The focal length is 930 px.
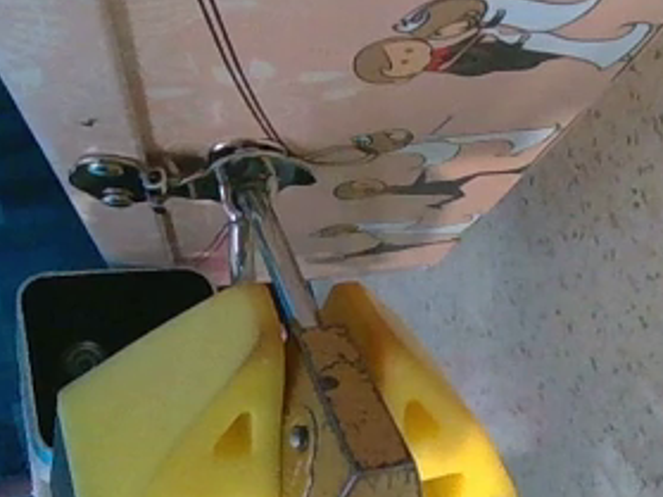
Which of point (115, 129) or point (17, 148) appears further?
point (17, 148)

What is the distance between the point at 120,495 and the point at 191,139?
0.188 ft

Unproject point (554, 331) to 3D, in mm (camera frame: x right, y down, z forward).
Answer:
(65, 24, 266)

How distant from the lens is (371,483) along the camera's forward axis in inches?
3.93

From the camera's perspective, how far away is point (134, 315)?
0.684ft

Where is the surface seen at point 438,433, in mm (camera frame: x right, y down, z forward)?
(14, 25, 122)

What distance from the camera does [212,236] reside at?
0.634 feet

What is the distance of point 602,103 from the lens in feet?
0.685

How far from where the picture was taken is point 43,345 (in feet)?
0.658

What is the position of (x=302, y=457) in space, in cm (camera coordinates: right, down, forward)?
(-0.3, 2.5, 11.0)

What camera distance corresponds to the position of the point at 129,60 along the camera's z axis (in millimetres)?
126

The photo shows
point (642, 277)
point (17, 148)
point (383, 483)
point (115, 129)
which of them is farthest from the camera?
point (17, 148)

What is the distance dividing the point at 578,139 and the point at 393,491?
0.145 meters

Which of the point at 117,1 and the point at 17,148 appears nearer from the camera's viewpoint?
the point at 117,1

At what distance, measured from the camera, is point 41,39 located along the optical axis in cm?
11.8

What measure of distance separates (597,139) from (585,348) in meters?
0.062

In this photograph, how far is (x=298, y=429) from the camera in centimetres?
11.2

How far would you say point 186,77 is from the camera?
13.2 centimetres

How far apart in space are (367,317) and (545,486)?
0.210 meters

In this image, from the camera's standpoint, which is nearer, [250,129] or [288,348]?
[288,348]

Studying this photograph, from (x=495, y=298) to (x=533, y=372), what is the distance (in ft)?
0.107

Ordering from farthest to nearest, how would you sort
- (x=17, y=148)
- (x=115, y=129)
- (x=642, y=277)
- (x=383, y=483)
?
(x=17, y=148)
(x=642, y=277)
(x=115, y=129)
(x=383, y=483)

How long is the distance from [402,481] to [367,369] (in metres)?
0.016
